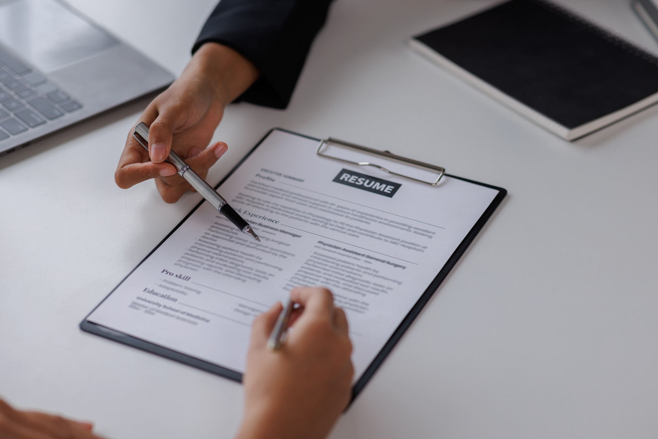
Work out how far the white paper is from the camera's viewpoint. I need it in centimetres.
69.6
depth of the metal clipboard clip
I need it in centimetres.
78.8
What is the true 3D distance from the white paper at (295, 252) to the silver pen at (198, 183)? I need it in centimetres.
10.8
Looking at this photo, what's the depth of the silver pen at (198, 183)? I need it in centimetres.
73.0
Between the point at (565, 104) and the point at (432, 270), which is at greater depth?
point at (565, 104)
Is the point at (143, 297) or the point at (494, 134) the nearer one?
point at (143, 297)
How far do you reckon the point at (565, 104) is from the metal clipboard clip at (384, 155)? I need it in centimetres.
19.7
